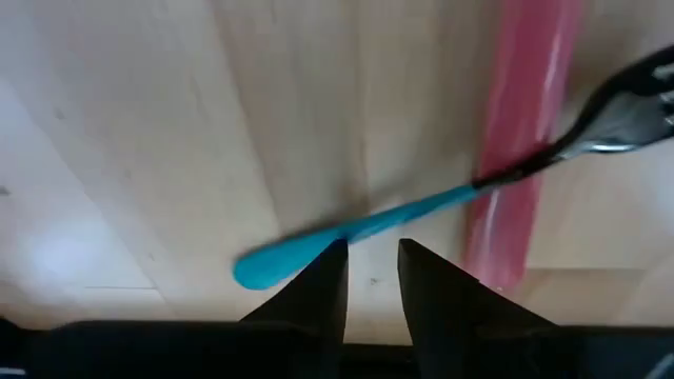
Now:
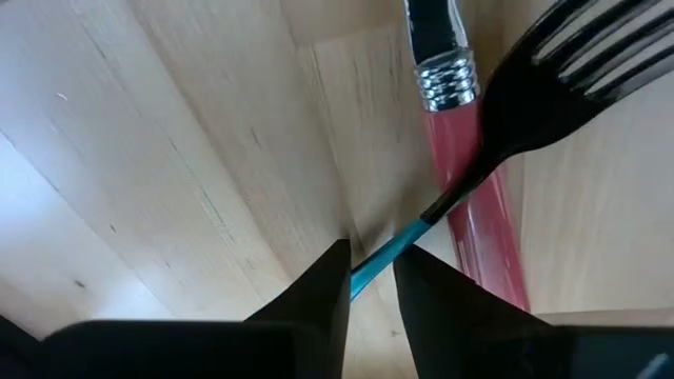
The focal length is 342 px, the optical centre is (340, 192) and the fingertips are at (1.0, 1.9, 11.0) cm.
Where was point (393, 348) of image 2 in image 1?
[368, 301]
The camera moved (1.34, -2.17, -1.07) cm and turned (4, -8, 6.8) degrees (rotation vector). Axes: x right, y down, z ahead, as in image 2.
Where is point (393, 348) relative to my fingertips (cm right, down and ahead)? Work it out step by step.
Same point in image 1: (368, 301)
Lens distortion: small
Without the rotation = (368, 301) rotated by (-4, 8, -6.8) degrees = (433, 324)
Parallax in x = 433 - 393 = 40 px
Pixels from centre = 433 - 340 = 93 px
Depth = (focal length * move right - pixels from centre * move ahead) / parallax = (342 * 1.34 - 93 * (-1.07)) / 40 = (458.28 - (-99.51)) / 40 = 557.79 / 40 = 13.9 cm
Right of the camera = (x - centre x) * depth / focal length = (393 - 340) * 13.9 / 342 = 2.2 cm
Down from the camera = (y - centre y) * depth / focal length = (348 - 192) * 13.9 / 342 = 6.3 cm
Offset = (right, down, depth) - fingertips = (2.2, 6.3, 13.9) - (1.0, 1.9, 11.0) = (1.2, 4.4, 2.9) cm
Between the fingers? no
